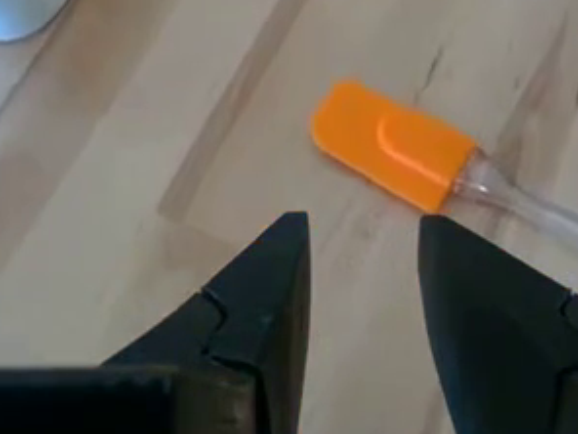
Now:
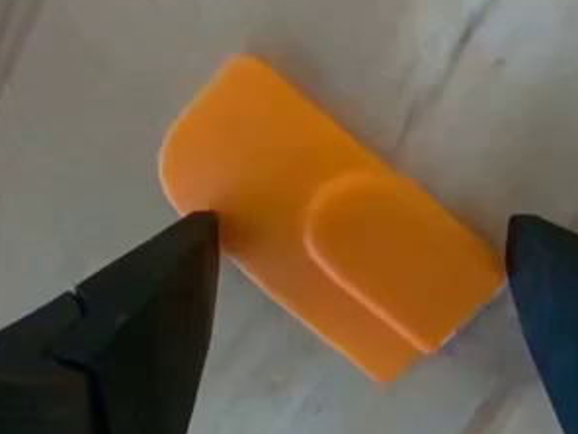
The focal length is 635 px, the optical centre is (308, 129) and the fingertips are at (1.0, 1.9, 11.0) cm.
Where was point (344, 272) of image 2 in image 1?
[398, 151]
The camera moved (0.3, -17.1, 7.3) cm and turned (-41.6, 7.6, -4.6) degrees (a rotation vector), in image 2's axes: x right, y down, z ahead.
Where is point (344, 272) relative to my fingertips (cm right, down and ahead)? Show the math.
Same point in image 1: (398, 151)
Lens distortion: small
Without the rotation = (398, 151) rotated by (41.6, -7.6, 4.6) degrees = (343, -387)
Disparity in y = -387 - 272 = -659 px
Pixels from centre = -387 - 129 = -516 px
Depth = (focal length * move down - pixels from centre * move ahead) / disparity = (635 * (-17.1) - (-516) * 7.3) / (-659) = (-10858.5 - (-3766.8)) / (-659) = -7091.7 / (-659) = 10.8 cm
Right of the camera = (x - centre x) * depth / focal length = (344 - 308) * 10.8 / 635 = 0.6 cm
Down from the camera = (y - centre y) * depth / focal length = (272 - 129) * 10.8 / 635 = 2.4 cm
From the fingertips = (right, down, depth) - fingertips = (0.6, 2.4, 10.8) - (1.0, 1.9, 11.0) = (-0.4, 0.5, -0.2) cm
Would the fingertips close on that exact spot? yes
